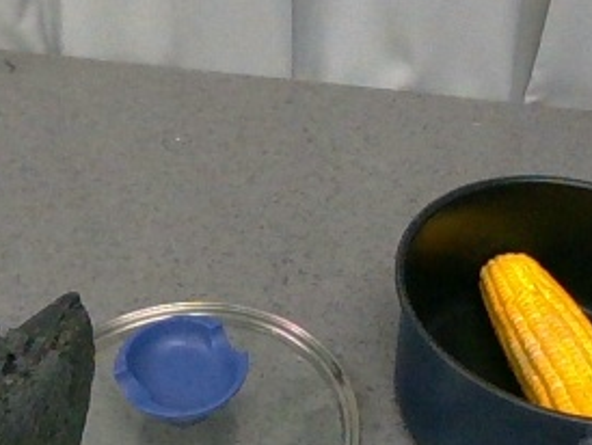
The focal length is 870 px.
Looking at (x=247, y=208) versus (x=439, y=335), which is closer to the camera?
(x=439, y=335)

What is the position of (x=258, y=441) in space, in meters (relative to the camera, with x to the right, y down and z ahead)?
(-0.018, 0.107, 0.432)

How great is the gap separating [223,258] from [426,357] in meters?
0.200

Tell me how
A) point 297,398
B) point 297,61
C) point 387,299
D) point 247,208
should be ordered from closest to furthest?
point 297,398 < point 387,299 < point 247,208 < point 297,61

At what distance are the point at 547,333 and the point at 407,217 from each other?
0.615 feet

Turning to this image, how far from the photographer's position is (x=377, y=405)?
45.3 cm

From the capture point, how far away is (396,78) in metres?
0.724

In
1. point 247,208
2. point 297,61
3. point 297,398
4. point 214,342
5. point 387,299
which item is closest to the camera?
point 214,342

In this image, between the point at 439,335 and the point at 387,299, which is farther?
the point at 387,299

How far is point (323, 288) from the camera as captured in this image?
525 millimetres

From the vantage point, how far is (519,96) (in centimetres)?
71.0

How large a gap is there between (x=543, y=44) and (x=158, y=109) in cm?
31.1

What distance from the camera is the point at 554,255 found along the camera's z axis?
1.579 ft

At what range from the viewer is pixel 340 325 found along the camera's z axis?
1.640ft

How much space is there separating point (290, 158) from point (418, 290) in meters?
0.217

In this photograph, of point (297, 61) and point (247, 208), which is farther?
point (297, 61)

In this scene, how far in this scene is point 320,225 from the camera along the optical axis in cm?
57.5

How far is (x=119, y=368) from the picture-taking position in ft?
1.322

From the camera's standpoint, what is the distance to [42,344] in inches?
3.51

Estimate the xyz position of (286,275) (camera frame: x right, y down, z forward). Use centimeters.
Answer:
(-0.5, 3.2, 53.5)

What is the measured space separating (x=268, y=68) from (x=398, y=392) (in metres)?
0.378

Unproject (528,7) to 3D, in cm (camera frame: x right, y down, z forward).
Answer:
(18.5, -17.1, 66.6)

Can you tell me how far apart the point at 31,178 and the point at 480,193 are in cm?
32.7
